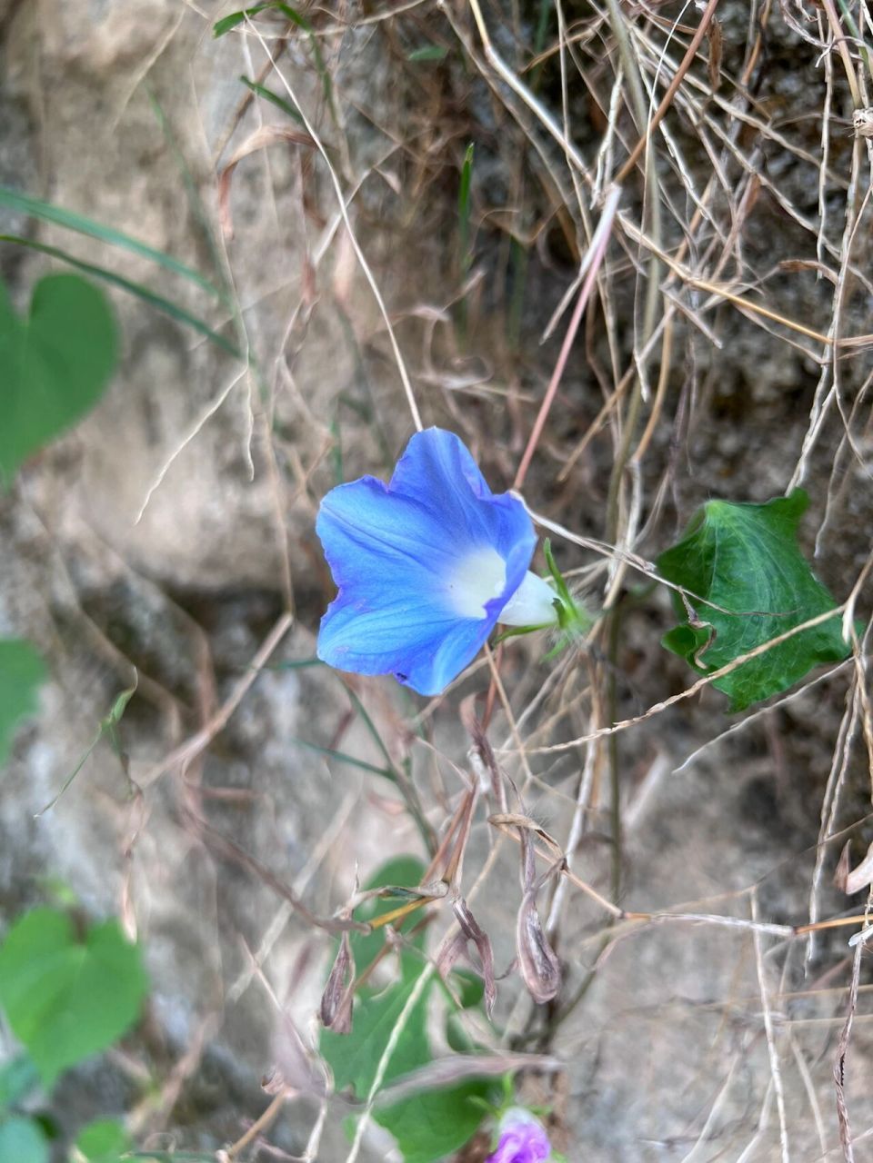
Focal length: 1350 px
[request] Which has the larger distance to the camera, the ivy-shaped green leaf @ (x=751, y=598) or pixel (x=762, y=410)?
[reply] pixel (x=762, y=410)
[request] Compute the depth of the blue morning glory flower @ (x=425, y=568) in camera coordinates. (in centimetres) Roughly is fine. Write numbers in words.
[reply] twenty-six centimetres
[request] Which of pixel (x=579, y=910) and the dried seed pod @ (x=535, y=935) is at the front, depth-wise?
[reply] the dried seed pod @ (x=535, y=935)
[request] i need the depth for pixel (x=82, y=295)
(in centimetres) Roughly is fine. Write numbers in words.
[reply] thirty-four centimetres
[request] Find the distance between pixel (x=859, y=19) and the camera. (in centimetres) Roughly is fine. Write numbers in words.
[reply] twenty-five centimetres
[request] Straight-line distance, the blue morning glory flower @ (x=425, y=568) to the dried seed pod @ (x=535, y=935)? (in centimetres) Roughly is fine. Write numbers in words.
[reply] seven centimetres
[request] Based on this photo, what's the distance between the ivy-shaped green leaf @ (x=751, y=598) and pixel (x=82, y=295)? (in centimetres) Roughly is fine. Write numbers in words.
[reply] nineteen centimetres
